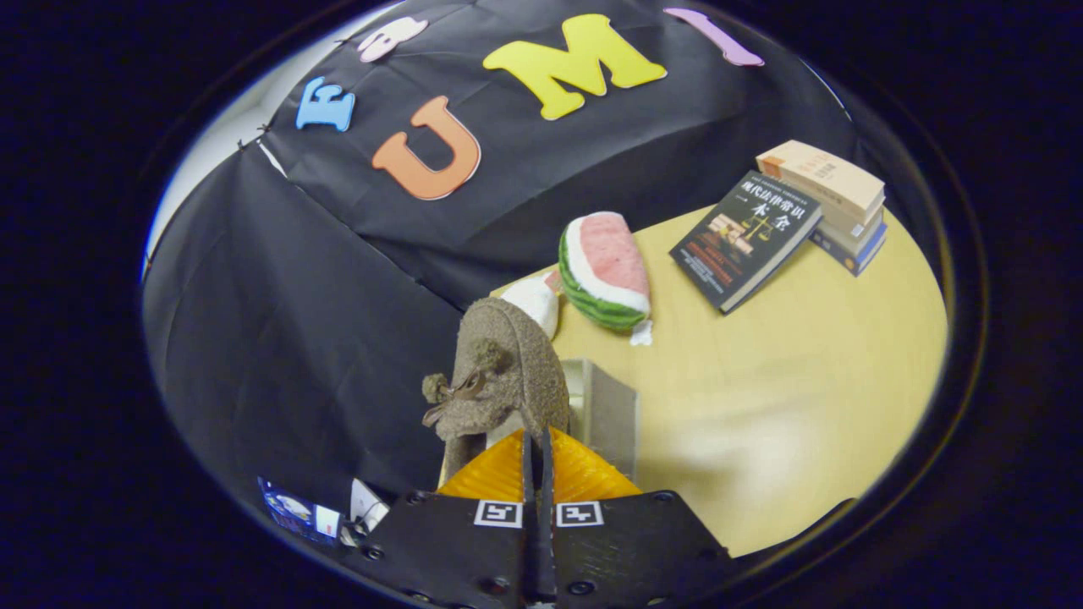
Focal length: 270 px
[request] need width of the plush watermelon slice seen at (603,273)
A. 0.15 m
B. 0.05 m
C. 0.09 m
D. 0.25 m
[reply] A
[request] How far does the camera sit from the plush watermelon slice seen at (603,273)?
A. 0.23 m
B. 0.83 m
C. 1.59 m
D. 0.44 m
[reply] D
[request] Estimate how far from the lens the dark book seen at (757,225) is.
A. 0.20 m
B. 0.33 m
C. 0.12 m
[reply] B
